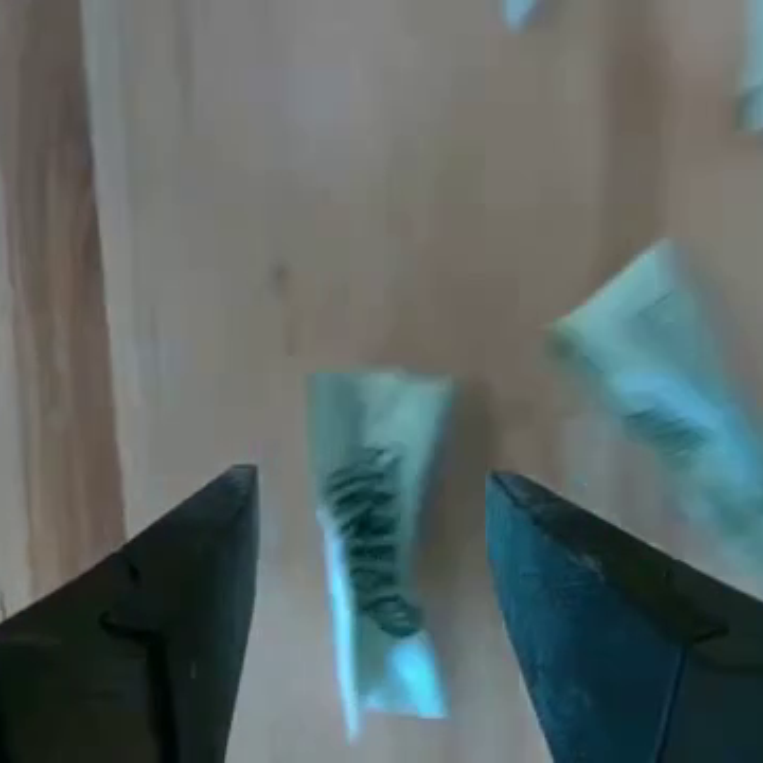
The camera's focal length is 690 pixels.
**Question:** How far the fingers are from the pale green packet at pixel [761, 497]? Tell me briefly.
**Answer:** Around 69mm to the pale green packet at pixel [761, 497].

